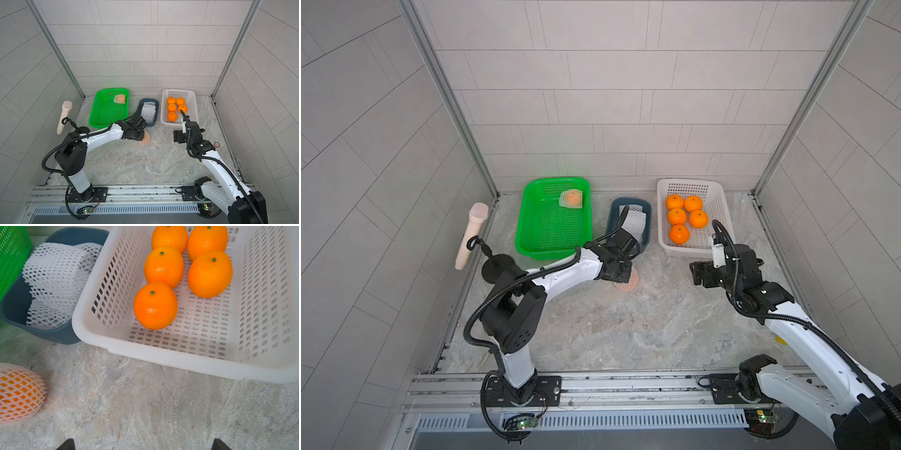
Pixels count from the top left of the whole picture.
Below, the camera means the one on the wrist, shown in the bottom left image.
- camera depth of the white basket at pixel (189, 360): 16.2 centimetres
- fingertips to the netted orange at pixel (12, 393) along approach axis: 11.2 centimetres
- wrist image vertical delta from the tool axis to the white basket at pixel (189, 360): up by 1.4 centimetres
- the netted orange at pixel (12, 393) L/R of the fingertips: left
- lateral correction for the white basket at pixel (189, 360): right
